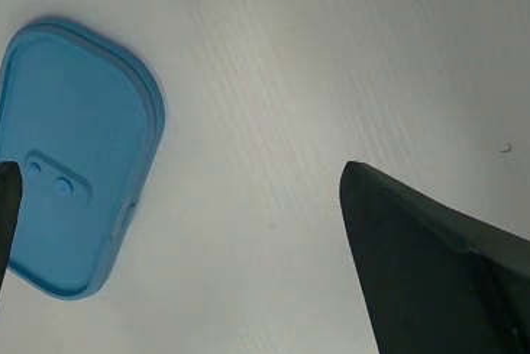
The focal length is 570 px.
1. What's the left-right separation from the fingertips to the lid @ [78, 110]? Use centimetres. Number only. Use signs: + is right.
-5.6
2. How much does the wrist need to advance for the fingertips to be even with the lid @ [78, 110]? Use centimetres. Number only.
11.3
